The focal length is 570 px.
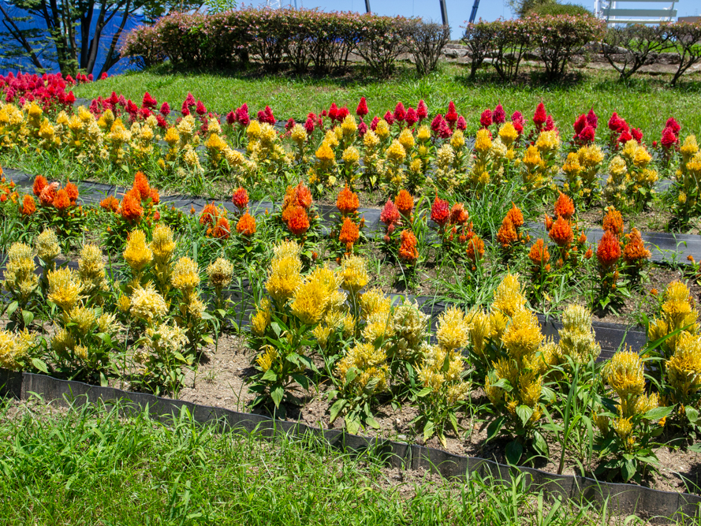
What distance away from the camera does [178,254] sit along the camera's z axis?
3597mm

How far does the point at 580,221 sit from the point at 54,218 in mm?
3836

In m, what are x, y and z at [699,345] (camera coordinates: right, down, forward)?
(1.32, 0.31, 2.17)

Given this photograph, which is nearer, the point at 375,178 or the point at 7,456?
the point at 7,456

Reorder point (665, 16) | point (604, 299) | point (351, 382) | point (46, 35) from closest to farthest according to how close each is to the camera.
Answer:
point (351, 382) → point (604, 299) → point (46, 35) → point (665, 16)

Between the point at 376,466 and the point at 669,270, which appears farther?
the point at 669,270

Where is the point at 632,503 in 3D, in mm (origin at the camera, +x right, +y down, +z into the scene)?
(1023, 874, 2084)

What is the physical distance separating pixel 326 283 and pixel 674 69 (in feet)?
44.4

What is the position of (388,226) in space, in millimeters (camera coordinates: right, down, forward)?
(250, -240, 3773)

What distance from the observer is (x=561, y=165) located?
5.05 meters

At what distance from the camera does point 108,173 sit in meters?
5.36

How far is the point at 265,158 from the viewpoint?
16.7 ft

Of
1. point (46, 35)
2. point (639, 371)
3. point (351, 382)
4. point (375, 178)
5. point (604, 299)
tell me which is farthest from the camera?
point (46, 35)

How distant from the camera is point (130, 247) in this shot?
2.71m

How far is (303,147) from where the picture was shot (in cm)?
544

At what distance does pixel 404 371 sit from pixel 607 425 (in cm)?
91

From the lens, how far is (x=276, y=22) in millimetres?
12541

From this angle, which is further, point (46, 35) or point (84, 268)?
point (46, 35)

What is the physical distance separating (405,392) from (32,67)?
67.1ft

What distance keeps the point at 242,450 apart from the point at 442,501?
818mm

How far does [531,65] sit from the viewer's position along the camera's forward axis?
42.1 feet

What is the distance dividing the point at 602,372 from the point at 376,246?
6.12ft

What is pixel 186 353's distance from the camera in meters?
2.94
